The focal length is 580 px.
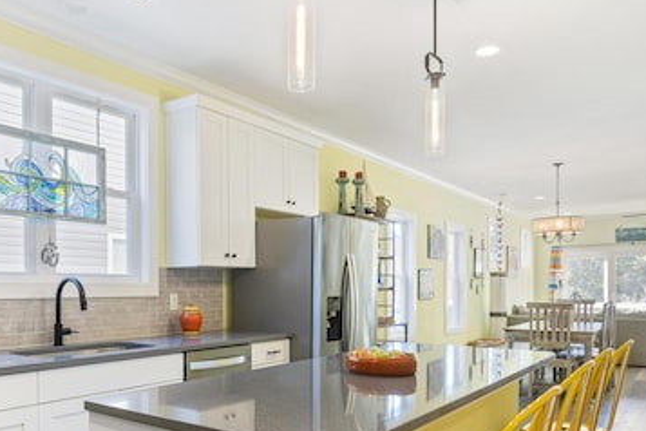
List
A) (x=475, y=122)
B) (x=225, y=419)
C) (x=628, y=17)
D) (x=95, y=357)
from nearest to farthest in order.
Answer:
(x=225, y=419)
(x=95, y=357)
(x=628, y=17)
(x=475, y=122)

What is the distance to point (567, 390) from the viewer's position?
1.77 meters

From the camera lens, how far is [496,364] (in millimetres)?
2447

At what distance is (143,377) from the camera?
2.85 meters

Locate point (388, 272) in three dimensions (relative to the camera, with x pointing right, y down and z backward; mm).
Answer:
(717, 669, -6778)

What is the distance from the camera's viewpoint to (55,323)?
299 cm

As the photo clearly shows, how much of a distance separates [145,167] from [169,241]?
512 millimetres

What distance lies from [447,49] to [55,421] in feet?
9.92

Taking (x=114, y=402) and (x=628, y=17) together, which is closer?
(x=114, y=402)

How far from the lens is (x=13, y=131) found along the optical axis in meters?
2.91

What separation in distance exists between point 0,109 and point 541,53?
3.18 meters

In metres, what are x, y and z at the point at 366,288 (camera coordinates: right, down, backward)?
(0.33, 0.59, -4.64)

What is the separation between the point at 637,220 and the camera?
12.4 m

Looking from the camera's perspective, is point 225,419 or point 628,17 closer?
point 225,419

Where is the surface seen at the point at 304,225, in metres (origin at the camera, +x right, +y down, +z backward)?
(-0.14, 0.08, -4.13)

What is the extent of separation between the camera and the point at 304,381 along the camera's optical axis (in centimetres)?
199

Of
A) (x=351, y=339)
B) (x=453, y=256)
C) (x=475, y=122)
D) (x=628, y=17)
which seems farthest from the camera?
(x=453, y=256)

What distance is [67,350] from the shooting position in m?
2.94

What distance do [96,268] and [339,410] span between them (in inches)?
92.0

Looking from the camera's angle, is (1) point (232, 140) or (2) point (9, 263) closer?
(2) point (9, 263)

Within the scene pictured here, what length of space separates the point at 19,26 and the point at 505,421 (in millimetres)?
3249

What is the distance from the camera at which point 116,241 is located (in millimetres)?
3539

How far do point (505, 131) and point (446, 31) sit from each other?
7.97ft
